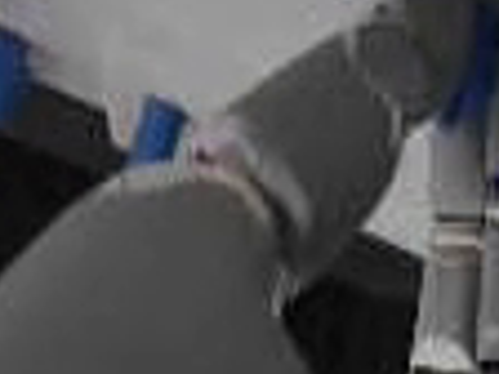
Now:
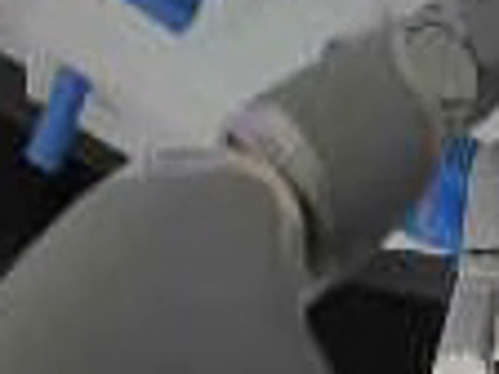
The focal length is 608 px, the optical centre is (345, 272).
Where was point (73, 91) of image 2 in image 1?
[165, 129]
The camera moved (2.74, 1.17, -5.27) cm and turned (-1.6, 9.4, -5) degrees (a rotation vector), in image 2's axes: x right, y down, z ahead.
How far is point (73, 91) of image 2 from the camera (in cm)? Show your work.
In image 1: (165, 129)
Lens distortion: too large to triangulate
Depth by eye ~ 23.9 cm
